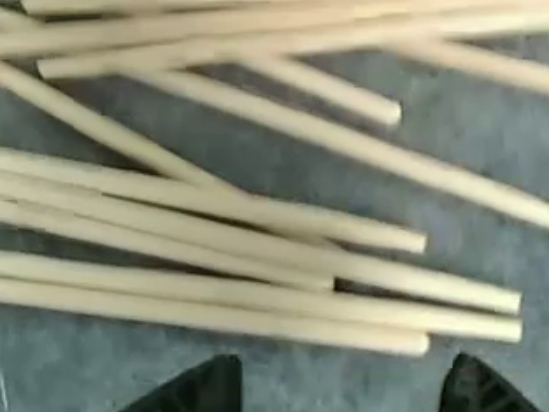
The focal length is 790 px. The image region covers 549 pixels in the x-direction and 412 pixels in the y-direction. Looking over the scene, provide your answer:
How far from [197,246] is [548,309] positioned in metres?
0.080

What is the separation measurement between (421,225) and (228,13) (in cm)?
6.7

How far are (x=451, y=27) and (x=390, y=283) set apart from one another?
6.0cm

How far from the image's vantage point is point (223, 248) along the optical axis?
0.183 meters

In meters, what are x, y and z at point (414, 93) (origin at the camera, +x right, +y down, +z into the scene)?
(0.033, -0.026, 0.184)

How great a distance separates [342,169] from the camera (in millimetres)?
184

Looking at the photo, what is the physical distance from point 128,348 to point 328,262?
1.99 inches

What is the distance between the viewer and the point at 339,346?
0.176 m

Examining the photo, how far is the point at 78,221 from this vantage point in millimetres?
190

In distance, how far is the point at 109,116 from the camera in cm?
19.5

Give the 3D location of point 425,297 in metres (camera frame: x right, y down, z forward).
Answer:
(0.034, 0.020, 0.176)

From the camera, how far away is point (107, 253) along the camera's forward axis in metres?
0.190

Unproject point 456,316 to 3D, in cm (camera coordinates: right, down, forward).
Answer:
(4.0, 2.4, 17.2)

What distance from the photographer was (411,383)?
172 millimetres

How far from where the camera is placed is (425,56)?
183 millimetres

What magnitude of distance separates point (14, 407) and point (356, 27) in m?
0.118

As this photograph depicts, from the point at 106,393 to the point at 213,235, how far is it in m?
0.044

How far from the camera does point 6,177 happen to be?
19.3 centimetres
